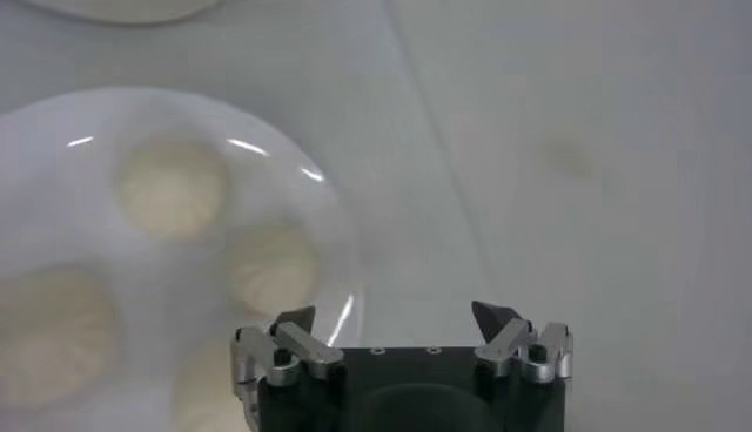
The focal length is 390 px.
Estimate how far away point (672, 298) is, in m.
0.332
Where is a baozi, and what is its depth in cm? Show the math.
Location: (172, 188)
Edge pixels: (161, 236), (182, 140)
Apparent span = sqrt((182 - 161)^2 + (236 - 140)^2) = 98 px
Actual span ≈ 8.2 cm
Depth = focal length * actual span / apparent span = 390 * 8.2 / 98 = 32.6 cm
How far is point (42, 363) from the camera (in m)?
0.249
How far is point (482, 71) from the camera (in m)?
0.430
